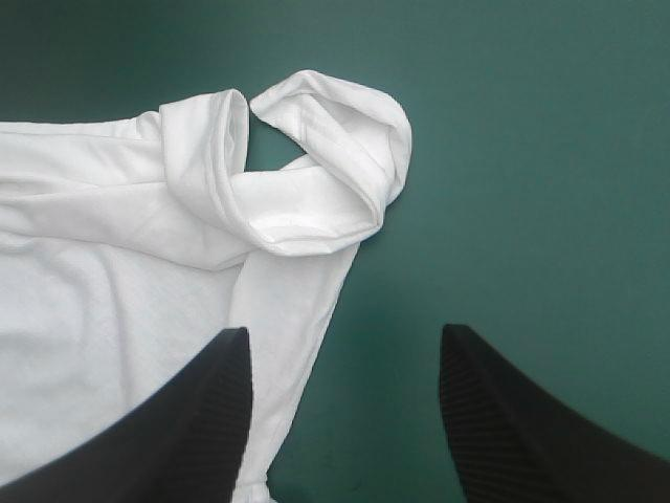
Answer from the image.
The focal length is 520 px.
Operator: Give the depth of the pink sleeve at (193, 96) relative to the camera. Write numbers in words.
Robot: not in this picture
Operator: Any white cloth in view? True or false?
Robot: true
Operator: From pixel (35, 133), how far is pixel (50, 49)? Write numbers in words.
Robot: six centimetres
